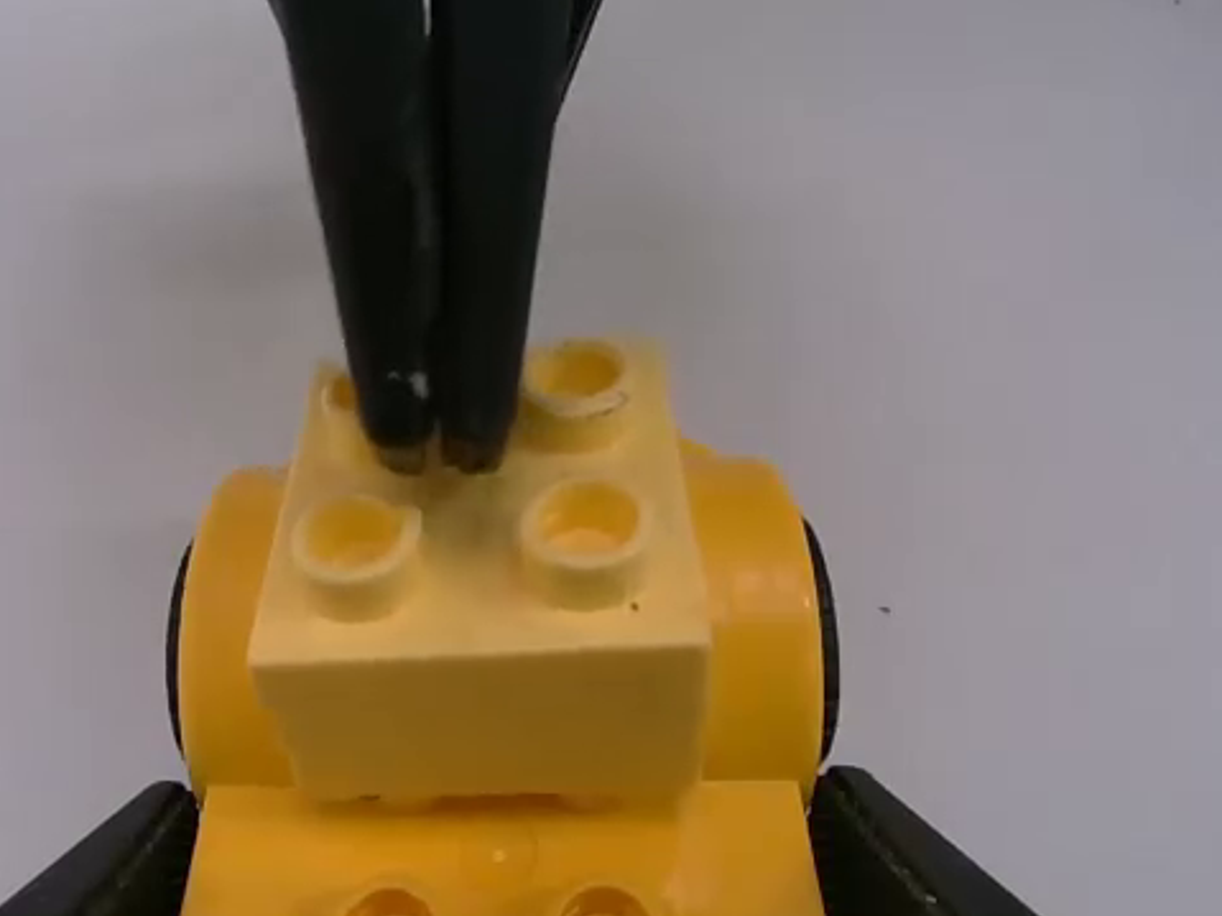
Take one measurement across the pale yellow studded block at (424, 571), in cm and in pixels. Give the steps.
Physical size ≈ 3.3 cm
Edge pixels: (267, 570), (706, 574)
Apparent size = √((706 - 267)² + (574 - 570)²) = 439 px
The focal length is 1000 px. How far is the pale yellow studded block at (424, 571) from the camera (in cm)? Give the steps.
Distance = focal length × physical size / apparent size = 1000 × 3.3 / 439 = 7.5 cm
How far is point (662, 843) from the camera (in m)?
0.081
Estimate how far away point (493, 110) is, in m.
0.060
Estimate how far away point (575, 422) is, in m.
0.079
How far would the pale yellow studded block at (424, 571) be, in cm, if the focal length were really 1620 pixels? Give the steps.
Distance = focal length × physical size / apparent size = 1620 × 3.3 / 439 = 12.2 cm
